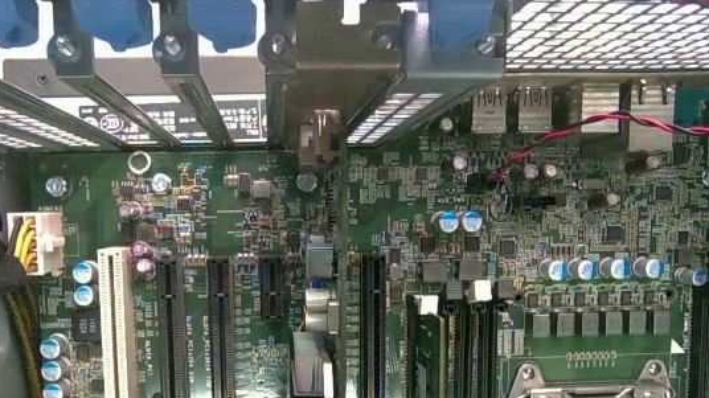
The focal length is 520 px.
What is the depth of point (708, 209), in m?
0.22
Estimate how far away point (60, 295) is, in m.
0.21
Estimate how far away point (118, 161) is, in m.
0.21
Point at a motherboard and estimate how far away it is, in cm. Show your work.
Position in the image: (500, 319)
Endpoints: (41, 302), (691, 338)
Apparent size = sqrt((691 - 41)**2 + (338 - 302)**2) = 651 px
True size ~ 27.5 cm
Depth = focal length * true size / apparent size = 520 * 27.5 / 651 = 22.0 cm
